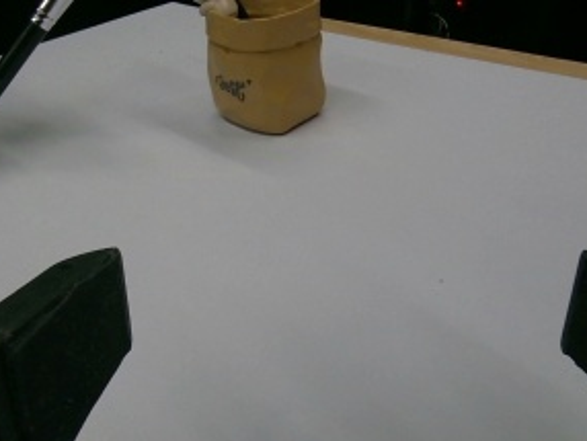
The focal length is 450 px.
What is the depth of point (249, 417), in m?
0.158
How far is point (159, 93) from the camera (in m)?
0.383
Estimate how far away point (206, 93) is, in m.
0.376
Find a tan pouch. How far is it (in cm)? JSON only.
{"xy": [265, 46], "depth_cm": 27.1}
